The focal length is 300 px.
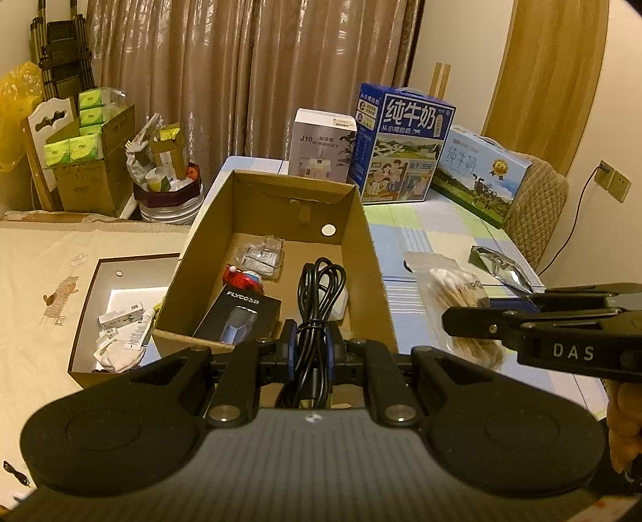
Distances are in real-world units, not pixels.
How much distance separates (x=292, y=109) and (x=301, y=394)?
5.291ft

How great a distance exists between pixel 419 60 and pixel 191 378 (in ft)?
5.341

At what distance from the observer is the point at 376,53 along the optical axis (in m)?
1.296

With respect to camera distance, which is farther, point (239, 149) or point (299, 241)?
point (239, 149)

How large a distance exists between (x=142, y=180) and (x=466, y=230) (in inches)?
45.08

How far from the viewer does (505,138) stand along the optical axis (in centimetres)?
79.4

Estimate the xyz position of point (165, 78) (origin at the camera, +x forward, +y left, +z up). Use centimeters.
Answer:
(131.0, 82.4, 97.7)

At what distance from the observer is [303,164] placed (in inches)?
25.32

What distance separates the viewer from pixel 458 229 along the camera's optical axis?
2.295 feet

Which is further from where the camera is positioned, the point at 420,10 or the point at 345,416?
the point at 420,10

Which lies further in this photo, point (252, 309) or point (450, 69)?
point (450, 69)

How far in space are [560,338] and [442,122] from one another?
2.215ft

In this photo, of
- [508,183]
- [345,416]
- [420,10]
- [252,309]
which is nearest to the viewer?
[345,416]

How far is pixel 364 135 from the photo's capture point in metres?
0.615

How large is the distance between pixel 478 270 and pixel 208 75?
157.2 cm

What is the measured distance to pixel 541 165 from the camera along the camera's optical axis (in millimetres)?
809

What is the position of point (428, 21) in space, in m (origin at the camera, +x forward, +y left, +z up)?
(1.070, -0.572, 1.154)

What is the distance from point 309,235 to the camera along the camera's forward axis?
55.2 centimetres

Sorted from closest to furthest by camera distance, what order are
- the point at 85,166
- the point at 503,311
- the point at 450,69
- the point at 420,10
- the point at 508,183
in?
1. the point at 503,311
2. the point at 508,183
3. the point at 85,166
4. the point at 450,69
5. the point at 420,10

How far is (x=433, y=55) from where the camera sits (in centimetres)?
107.2

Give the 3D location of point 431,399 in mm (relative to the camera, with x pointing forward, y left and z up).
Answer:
(70, -32, -40)

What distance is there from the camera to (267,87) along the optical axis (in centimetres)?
143.3

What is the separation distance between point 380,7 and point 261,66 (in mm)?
716
